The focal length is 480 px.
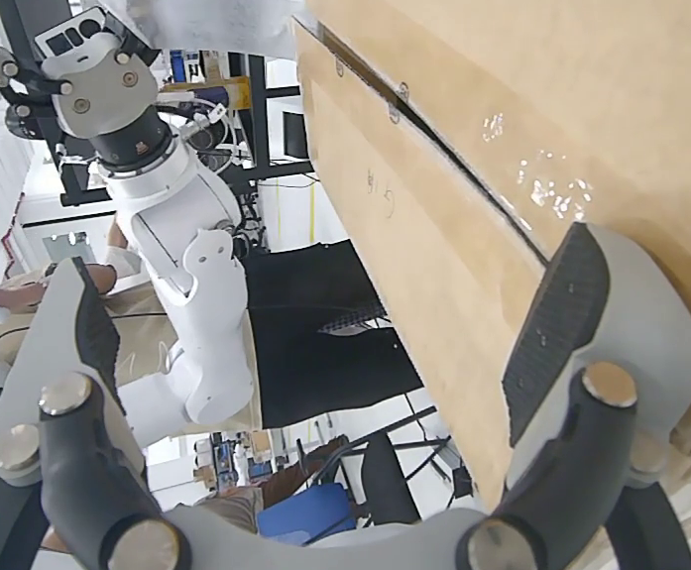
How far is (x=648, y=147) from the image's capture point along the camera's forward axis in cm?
8.3

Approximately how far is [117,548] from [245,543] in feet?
0.051

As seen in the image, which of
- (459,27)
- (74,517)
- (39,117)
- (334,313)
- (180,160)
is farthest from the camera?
(334,313)

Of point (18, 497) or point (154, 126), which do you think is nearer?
point (18, 497)

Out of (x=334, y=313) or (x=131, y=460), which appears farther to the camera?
(x=334, y=313)

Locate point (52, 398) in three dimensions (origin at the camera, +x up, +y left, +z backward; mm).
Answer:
(-18, 47, -78)

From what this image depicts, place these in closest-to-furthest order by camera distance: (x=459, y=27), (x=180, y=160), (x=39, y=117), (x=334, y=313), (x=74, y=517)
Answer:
(x=74, y=517)
(x=459, y=27)
(x=39, y=117)
(x=180, y=160)
(x=334, y=313)

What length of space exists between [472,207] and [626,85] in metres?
0.068

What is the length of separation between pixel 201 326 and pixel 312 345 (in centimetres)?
60.6

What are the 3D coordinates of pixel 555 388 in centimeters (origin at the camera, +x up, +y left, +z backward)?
(-1.7, -3.3, -7.9)

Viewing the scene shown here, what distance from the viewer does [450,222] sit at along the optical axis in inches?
6.56

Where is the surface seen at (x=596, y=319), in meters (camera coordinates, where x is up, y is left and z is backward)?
(-0.007, -0.041, -0.080)

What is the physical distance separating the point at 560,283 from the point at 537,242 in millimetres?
34

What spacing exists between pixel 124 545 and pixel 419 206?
15.2 centimetres

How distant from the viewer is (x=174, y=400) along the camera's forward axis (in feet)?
2.036

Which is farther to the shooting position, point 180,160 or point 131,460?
point 180,160

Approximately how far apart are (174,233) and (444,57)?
334 mm

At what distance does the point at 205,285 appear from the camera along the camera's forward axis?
0.460m

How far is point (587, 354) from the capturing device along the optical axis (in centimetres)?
7.8

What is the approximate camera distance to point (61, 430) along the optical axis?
0.245ft

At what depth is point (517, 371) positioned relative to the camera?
0.301ft

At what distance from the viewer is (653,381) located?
7.7 centimetres

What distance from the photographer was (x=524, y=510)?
2.61 inches
